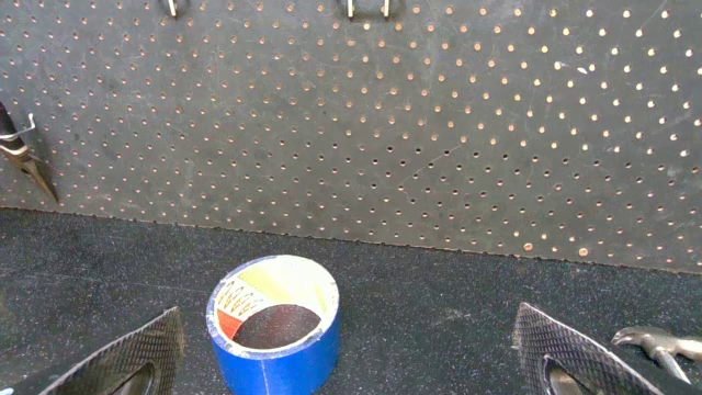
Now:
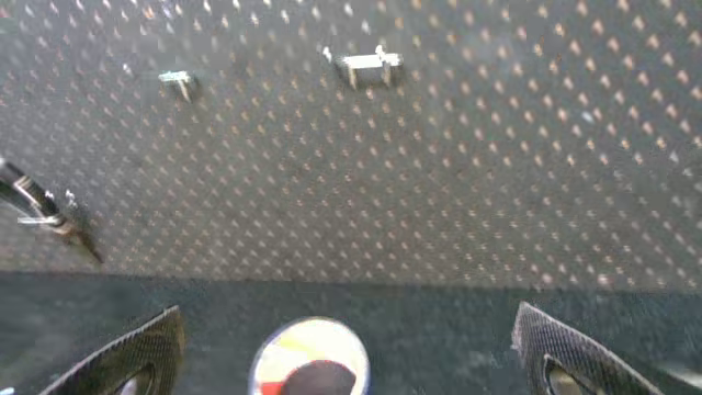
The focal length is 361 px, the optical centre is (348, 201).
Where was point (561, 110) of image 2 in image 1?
[557, 60]
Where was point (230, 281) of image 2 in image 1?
[197, 227]
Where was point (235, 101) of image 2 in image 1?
[225, 22]
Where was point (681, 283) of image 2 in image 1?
[658, 258]
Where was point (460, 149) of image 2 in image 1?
[452, 95]
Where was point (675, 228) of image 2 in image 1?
[657, 199]
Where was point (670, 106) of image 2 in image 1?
[663, 66]
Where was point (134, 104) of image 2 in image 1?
[115, 16]
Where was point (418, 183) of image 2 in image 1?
[406, 130]
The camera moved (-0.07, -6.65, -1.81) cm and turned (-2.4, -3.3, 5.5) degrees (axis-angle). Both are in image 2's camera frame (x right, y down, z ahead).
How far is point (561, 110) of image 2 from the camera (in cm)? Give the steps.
Same point in image 1: (557, 60)
Lens distortion: small
Without the rotation = (557, 60) rotated by (2.4, 3.3, -5.5) degrees = (574, 15)
Shift in y = 15 - 110 = -95 px
Pixels from centre = 15 - 201 = -186 px
Depth = (focal length × move down - pixels from centre × move ahead) / shift = (361 × (-6.65) - (-186) × (-1.81)) / (-95) = (-2400.65 - 336.66) / (-95) = -2737.31 / (-95) = 28.8 cm
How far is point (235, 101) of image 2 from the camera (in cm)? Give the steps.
Same point in image 1: (225, 22)
Lens distortion: small
Without the rotation = (225, 22) rotated by (2.4, 3.3, -5.5) degrees = (228, 18)
Shift in y = 18 - 101 = -83 px
Pixels from centre = 18 - 201 = -183 px
Depth = (focal length × move down - pixels from centre × move ahead) / shift = (361 × (-6.65) - (-183) × (-1.81)) / (-83) = (-2400.65 - 331.23) / (-83) = -2731.88 / (-83) = 32.9 cm
